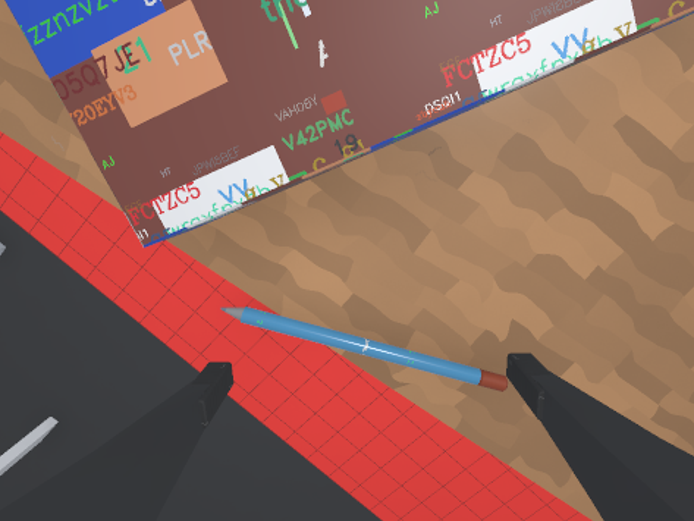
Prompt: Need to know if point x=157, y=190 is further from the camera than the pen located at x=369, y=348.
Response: No.

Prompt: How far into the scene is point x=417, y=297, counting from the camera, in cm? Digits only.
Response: 15.9

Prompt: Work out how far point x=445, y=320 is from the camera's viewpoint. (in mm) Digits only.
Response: 161

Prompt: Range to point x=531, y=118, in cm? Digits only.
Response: 13.9

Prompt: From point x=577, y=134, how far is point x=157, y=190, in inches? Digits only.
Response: 6.0

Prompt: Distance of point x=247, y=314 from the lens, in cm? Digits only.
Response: 15.7

